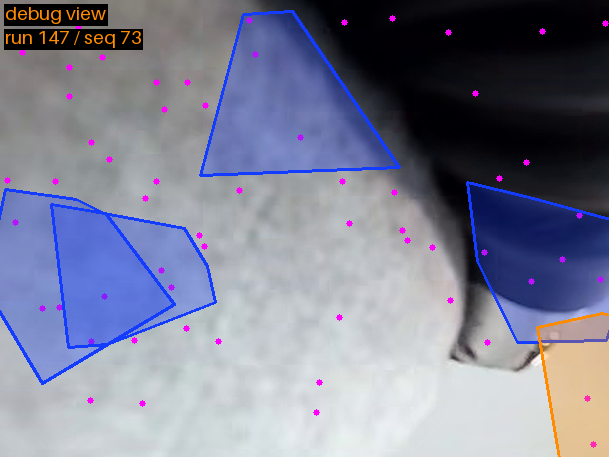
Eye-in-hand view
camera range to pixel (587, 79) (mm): 38
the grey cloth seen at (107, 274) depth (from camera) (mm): 43
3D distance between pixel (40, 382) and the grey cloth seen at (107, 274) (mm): 12
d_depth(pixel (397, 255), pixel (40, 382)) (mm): 21
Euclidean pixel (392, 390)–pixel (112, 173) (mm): 51
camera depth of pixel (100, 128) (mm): 43
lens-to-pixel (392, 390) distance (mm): 63
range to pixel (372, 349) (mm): 59
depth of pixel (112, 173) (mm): 43
